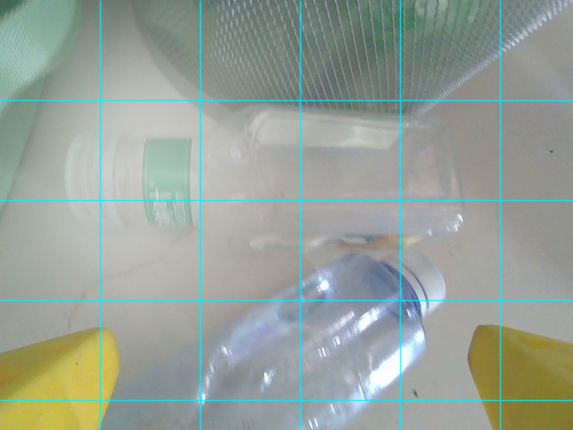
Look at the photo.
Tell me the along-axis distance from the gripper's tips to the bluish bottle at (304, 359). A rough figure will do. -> Approximately 5 centimetres
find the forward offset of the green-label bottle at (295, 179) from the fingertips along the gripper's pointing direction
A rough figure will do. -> Approximately 7 centimetres
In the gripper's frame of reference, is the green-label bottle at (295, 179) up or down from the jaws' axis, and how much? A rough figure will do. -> Up 2 centimetres
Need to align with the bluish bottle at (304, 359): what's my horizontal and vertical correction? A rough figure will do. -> Right 1 centimetre; down 7 centimetres
